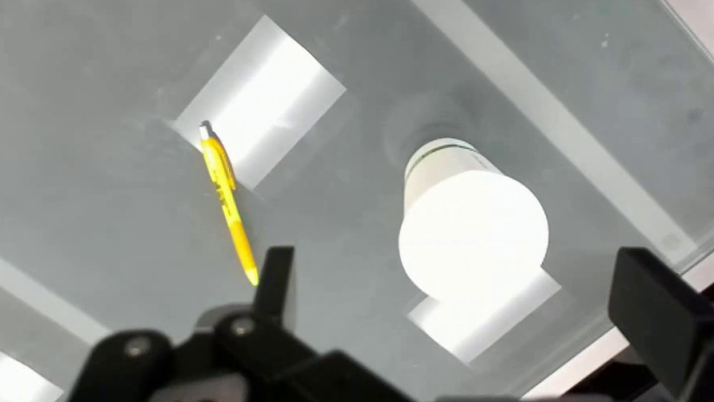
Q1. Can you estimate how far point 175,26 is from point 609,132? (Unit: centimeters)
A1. Roughly 32.6 cm in a straight line.

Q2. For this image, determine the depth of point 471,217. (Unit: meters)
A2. 0.351 m, roughly.

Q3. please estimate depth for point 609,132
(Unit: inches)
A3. Estimated at 17.6 in.

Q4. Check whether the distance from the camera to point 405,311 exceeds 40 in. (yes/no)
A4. No.

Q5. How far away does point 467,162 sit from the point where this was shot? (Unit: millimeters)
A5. 358 mm.

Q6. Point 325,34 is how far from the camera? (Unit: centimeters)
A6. Looks like 41.1 cm.

